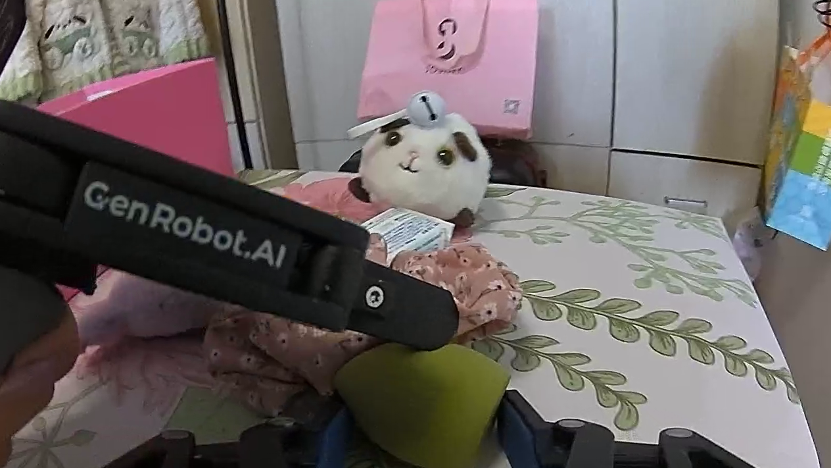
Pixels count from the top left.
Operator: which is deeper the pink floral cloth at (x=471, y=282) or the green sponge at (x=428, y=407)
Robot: pink floral cloth
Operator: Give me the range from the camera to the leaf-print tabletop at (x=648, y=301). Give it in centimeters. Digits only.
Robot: 22.0
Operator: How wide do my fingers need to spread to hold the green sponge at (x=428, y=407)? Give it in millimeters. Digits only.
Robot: 44
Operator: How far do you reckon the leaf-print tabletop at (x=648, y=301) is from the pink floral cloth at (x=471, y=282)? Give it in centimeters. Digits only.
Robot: 10.8
